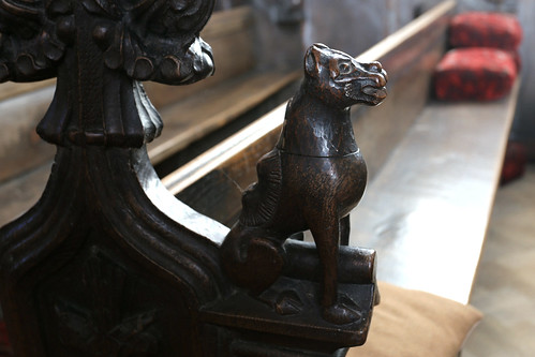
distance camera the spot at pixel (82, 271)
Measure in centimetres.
137.1 centimetres

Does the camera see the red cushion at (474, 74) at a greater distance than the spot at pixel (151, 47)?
yes

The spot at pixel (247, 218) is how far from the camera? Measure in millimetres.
1314 millimetres

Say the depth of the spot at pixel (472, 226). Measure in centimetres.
213.2 centimetres

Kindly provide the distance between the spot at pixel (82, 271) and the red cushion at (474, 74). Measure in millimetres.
2359 millimetres

